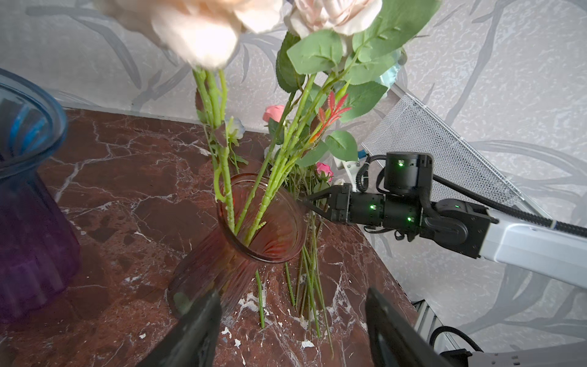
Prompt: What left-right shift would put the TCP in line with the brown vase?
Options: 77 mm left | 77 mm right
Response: 77 mm left

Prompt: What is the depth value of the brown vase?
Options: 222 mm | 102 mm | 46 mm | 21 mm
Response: 222 mm

